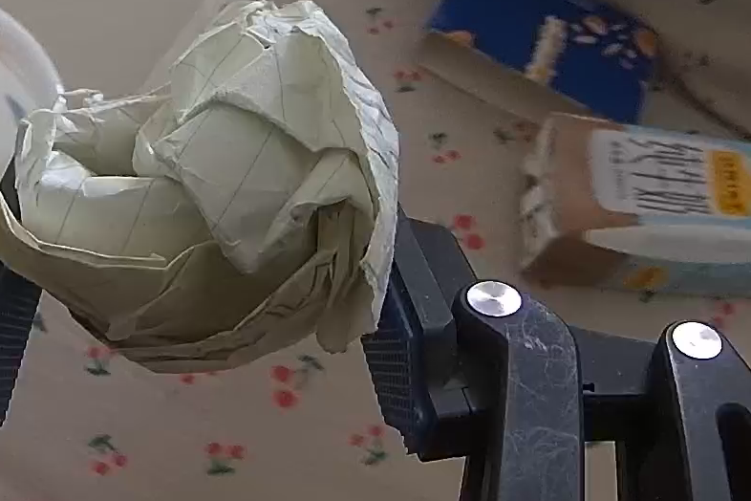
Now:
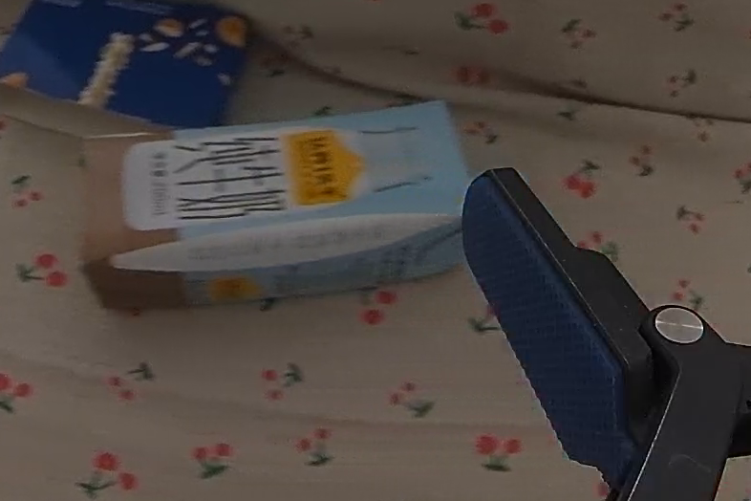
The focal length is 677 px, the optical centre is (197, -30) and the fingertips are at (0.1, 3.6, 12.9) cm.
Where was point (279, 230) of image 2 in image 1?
[706, 232]
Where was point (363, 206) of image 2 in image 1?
out of view
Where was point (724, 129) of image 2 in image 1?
out of view
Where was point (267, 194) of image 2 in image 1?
[696, 198]
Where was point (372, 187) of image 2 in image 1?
out of view
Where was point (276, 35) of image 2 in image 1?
[674, 57]
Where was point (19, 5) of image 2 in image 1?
out of view
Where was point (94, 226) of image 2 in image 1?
[567, 198]
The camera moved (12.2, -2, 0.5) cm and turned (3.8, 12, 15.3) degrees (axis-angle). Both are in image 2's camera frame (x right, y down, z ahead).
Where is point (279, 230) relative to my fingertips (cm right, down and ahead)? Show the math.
Same point in image 1: (706, 232)
Lens distortion: too large to triangulate
Estimated depth ≈ 18.2 cm
Right of the camera ≈ 2.3 cm
Down from the camera ≈ 7.4 cm
Offset = (right, down, depth) − fingertips = (2.3, 7.4, 18.2) − (0.1, 3.6, 12.9) = (2.2, 3.8, 5.3) cm
Between the fingers? no
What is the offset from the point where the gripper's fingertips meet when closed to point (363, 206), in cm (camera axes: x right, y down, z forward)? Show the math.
Same point in image 1: out of view, so can't triangulate
Estimated depth ≈ 18.6 cm
Right of the camera ≈ 4.9 cm
Down from the camera ≈ 6.9 cm
Offset = (right, down, depth) − fingertips = (4.9, 6.9, 18.6) − (0.1, 3.6, 12.9) = (4.8, 3.3, 5.7) cm
Between the fingers? no
